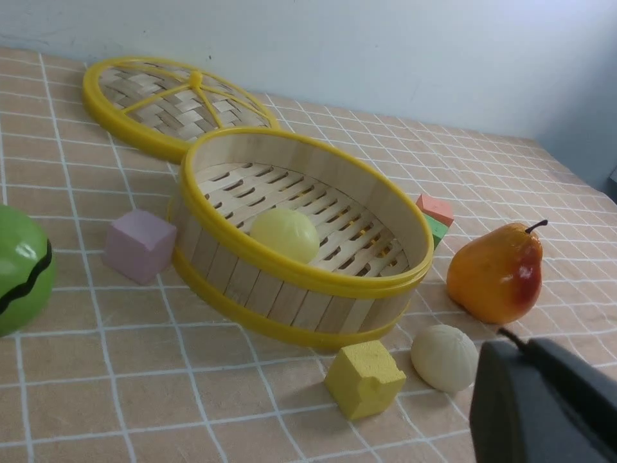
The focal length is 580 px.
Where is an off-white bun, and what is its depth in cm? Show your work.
Location: (443, 349)
Edges: (424, 379), (467, 336)
Span in the image = √((467 − 424)² + (379 − 336)²) = 61 px
Actual span ≈ 4.5 cm
Distance = focal length × actual span / span in the image = 580 × 4.5 / 61 = 42.8 cm
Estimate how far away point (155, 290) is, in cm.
41.4
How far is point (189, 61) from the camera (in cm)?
74.3
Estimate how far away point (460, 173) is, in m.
0.84
